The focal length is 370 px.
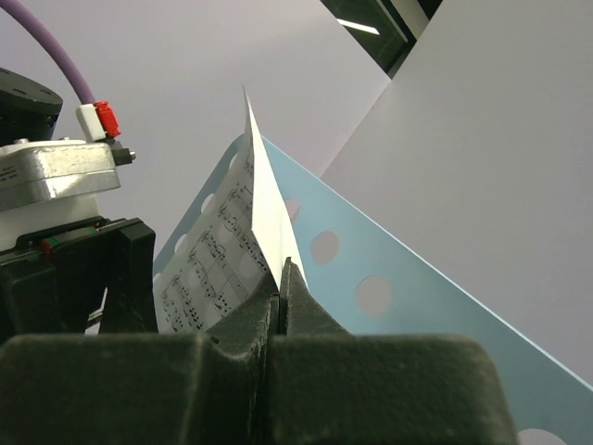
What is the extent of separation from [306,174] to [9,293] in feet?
0.556

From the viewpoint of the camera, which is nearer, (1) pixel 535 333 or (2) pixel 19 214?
(2) pixel 19 214

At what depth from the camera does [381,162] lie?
797 millimetres

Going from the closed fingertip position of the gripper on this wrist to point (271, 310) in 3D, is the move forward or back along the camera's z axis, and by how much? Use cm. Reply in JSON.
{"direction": "back", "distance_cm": 5.2}

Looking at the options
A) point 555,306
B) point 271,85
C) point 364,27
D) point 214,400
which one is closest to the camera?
point 214,400

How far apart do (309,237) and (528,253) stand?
1.469 feet

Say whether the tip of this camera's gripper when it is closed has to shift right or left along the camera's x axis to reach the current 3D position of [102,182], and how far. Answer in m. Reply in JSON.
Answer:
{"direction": "left", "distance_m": 0.090}

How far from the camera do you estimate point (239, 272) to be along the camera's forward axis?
9.74 inches

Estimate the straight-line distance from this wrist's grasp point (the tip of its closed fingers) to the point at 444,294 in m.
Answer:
0.072

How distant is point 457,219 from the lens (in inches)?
24.41

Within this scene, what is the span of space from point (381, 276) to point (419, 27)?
12.650 ft

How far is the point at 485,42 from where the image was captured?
71.5cm

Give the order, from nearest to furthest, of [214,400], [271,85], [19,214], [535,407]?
[214,400] → [535,407] → [19,214] → [271,85]

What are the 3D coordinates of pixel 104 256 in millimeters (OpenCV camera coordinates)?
(-116, 19, 216)

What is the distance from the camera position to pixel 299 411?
30 millimetres

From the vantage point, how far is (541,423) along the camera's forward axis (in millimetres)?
122

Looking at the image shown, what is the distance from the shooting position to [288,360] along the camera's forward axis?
0.111ft

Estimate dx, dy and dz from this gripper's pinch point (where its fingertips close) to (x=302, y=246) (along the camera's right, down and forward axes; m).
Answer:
(0.008, -0.007, 0.070)

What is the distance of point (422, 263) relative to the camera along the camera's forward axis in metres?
0.171

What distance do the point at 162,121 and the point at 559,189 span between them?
667 millimetres

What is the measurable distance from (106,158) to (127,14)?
540mm

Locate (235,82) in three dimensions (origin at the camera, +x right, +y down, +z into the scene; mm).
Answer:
(-124, -278, 709)

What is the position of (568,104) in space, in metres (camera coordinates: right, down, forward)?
(0.418, -0.186, 0.557)

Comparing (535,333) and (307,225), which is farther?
(535,333)

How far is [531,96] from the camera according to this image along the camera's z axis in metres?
0.605

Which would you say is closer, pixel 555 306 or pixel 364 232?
pixel 364 232

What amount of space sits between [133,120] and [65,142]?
544 millimetres
